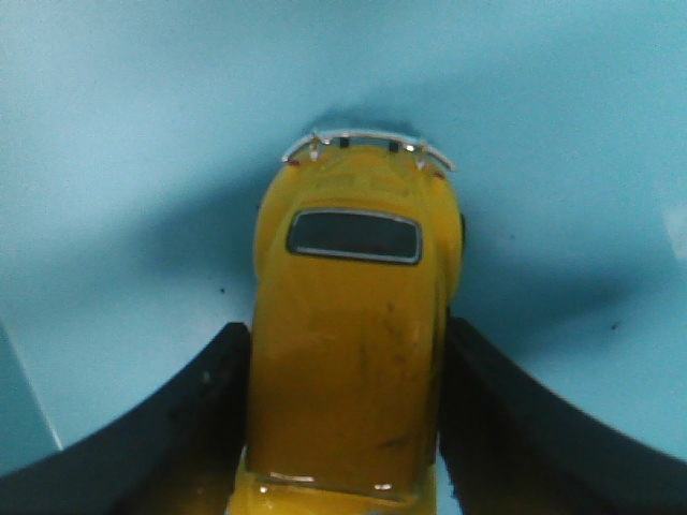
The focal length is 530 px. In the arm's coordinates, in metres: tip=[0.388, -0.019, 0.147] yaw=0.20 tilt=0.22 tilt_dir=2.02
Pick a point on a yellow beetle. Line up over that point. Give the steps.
Yellow beetle: pixel (359, 233)
Spot straight below the gripper: (342, 386)
Error right in the image ≈ 0.002 m
Error up in the image ≈ 0.035 m
Image right, in the arm's axes = (cos(yaw), sin(yaw)) = (cos(0.20), sin(0.20)) = (0.980, 0.199)
Image up, in the arm's axes = (-sin(yaw), cos(yaw)) = (-0.199, 0.980)
Move = error right × image right + error up × image up = 0.002 × (0.980, 0.199) + 0.035 × (-0.199, 0.980) = (-0.005, 0.035) m
Goal = tip + move = (0.388, -0.019) + (-0.005, 0.035) = (0.383, 0.016) m
Length of the move = √((-0.005)² + 0.035²) = 0.035 m
Lined up to begin with (within 0.02 m)? 0.035 ≥ 0.02, so no
